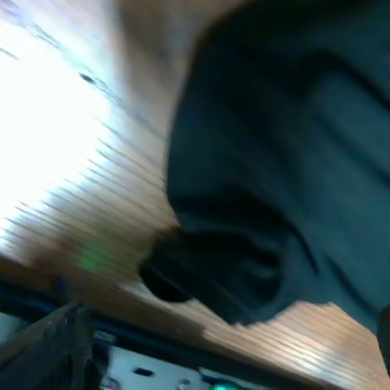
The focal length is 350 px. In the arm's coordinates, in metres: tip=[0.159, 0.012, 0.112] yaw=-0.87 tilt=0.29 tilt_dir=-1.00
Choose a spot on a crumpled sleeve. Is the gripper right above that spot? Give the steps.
Crumpled sleeve: at (211, 270)
Spot straight below the gripper: (173, 153)
Error right in the picture ~ 0.013 m
Error up in the picture ~ -0.058 m
Picture right, in the arm's axes = (cos(yaw), sin(yaw)) = (cos(-0.87), sin(-0.87)) = (0.645, -0.764)
Picture up, in the arm's axes = (-sin(yaw), cos(yaw)) = (0.764, 0.645)
Move = error right * picture right + error up * picture up = 0.013 * (0.645, -0.764) + (-0.058) * (0.764, 0.645) = (-0.036, -0.047) m
New position = tip + move = (0.159, 0.012) + (-0.036, -0.047) = (0.123, -0.035) m
Distance to move = sqrt((-0.036)**2 + (-0.047)**2) = 0.059 m
Lined up (within 0.02 m)? 0.059 >= 0.02, so no
